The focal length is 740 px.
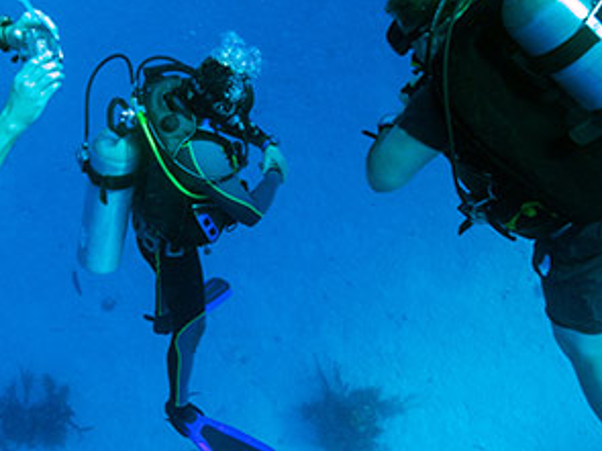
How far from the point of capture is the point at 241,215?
4.68 m

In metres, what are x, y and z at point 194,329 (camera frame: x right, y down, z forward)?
(-0.84, 0.82, 5.65)

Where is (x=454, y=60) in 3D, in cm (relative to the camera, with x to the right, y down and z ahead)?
(68, -75, 367)

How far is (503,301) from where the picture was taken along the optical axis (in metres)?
7.81

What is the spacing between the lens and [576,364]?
5153mm

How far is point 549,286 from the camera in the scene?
495 cm

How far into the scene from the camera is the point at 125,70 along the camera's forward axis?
26.2ft

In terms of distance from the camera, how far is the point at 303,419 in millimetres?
7734

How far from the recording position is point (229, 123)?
467 centimetres

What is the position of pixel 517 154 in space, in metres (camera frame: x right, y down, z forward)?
(0.99, -0.32, 3.77)

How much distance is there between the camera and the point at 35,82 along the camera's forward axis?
11.0ft

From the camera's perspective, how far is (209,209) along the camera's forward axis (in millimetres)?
4865

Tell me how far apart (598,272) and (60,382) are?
5517 millimetres
